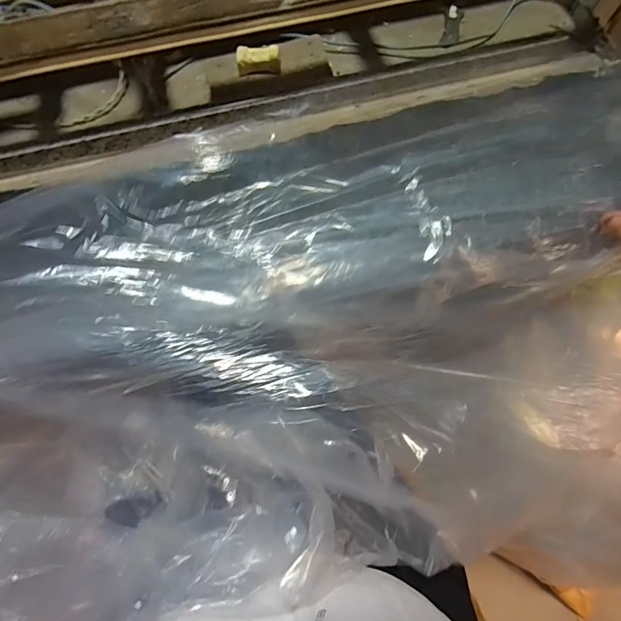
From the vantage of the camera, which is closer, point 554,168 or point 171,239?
point 171,239

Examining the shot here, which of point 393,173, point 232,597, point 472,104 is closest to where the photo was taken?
point 232,597

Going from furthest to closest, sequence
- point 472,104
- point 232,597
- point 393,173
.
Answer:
point 472,104
point 393,173
point 232,597

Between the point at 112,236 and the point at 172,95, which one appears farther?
the point at 172,95

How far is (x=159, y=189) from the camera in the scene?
30.5 cm

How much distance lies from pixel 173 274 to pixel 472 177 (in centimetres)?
32.6

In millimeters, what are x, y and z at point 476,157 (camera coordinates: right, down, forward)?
(182, -168, 375)

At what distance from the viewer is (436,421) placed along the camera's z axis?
1.418 feet

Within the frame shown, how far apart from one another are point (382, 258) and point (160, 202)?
216mm

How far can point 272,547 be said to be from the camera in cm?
30.9

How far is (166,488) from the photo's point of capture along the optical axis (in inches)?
15.28

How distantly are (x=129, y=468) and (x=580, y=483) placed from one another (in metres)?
0.75

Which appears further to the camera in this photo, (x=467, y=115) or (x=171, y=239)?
(x=467, y=115)

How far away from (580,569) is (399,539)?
58.7 centimetres

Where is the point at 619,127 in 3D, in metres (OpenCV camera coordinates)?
(0.329, -0.194, 0.364)

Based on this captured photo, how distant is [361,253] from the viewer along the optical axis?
1.129 ft

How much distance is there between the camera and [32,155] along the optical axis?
1.234 ft

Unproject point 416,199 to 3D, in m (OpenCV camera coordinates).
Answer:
(0.110, -0.116, 0.358)

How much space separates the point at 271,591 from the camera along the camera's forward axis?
0.29 metres

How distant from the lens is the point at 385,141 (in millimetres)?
384

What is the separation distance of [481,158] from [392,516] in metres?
0.41

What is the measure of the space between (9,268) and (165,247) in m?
0.14

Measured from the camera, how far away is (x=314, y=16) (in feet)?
1.08
